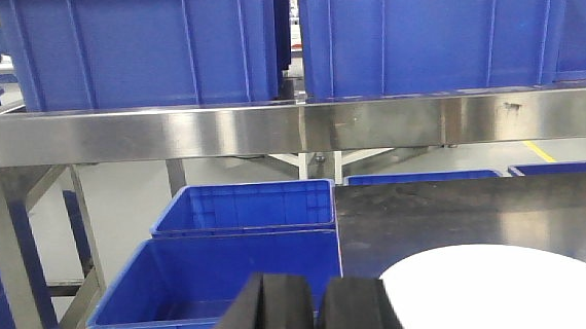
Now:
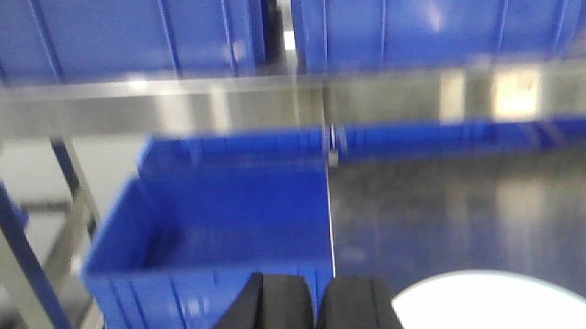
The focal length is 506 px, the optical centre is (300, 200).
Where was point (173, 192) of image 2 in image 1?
[184, 258]
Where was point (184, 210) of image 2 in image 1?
[194, 276]
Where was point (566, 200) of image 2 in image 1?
[561, 205]
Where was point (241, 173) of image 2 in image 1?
[251, 238]
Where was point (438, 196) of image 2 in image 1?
[439, 205]
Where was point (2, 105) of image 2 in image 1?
[40, 129]
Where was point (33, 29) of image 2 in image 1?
[76, 66]
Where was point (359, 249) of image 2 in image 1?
[364, 240]
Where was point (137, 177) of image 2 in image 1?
[150, 239]
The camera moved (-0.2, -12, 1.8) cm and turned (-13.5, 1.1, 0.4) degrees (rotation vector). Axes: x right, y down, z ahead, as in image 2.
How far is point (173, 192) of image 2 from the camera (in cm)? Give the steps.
In image 1: (184, 258)
Lens distortion: small
With the camera's turn undone = (184, 258) rotated by (13.5, -1.1, -0.4) degrees = (174, 139)
Parallax in y = 139 - 192 = -53 px
Pixels from centre = 139 - 200 = -61 px
Depth = (focal length * move down - pixels from centre * move ahead) / parallax = (506 * (-12) - (-61) * 1.8) / (-53) = (-6072 - (-109.8)) / (-53) = -5962.2 / (-53) = 112.5 cm
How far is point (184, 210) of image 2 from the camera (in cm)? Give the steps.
In image 1: (194, 276)
Lens distortion: small
With the camera's turn undone = (194, 276) rotated by (13.5, -1.1, -0.4) degrees = (185, 157)
Parallax in y = 157 - 210 = -53 px
Pixels from centre = 157 - 200 = -43 px
Depth = (focal length * move down - pixels from centre * move ahead) / parallax = (506 * (-12) - (-43) * 1.8) / (-53) = (-6072 - (-77.4)) / (-53) = -5994.6 / (-53) = 113.1 cm
